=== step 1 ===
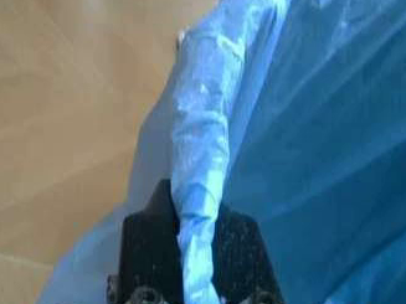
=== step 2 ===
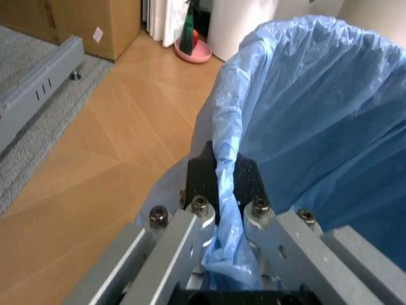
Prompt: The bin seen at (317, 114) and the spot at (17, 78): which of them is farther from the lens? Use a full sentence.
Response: Of the two, the bin seen at (317, 114) and the spot at (17, 78), the farther is the spot at (17, 78).

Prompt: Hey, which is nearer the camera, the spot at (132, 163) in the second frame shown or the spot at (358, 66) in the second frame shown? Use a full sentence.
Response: Between the spot at (132, 163) in the second frame shown and the spot at (358, 66) in the second frame shown, the one closer to the camera is the spot at (358, 66) in the second frame shown.

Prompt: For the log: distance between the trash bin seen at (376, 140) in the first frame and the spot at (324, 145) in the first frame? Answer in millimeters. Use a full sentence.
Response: The real-world distance between the trash bin seen at (376, 140) in the first frame and the spot at (324, 145) in the first frame is approximately 22 millimetres.

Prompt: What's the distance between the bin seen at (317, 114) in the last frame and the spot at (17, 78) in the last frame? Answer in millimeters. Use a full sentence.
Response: Measured point to point, the bin seen at (317, 114) in the last frame and the spot at (17, 78) in the last frame are 940 millimetres apart.

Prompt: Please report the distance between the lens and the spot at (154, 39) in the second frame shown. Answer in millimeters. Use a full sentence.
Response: The camera depth at the spot at (154, 39) in the second frame shown is 1139 millimetres.

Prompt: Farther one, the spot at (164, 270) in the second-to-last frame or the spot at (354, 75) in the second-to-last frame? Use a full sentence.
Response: From the camera's viewpoint, the farther of the spot at (164, 270) in the second-to-last frame and the spot at (354, 75) in the second-to-last frame is the spot at (354, 75) in the second-to-last frame.

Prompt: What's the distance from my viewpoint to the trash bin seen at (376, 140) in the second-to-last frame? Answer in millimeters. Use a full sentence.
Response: The distance from the camera to the trash bin seen at (376, 140) in the second-to-last frame is 195 millimetres.

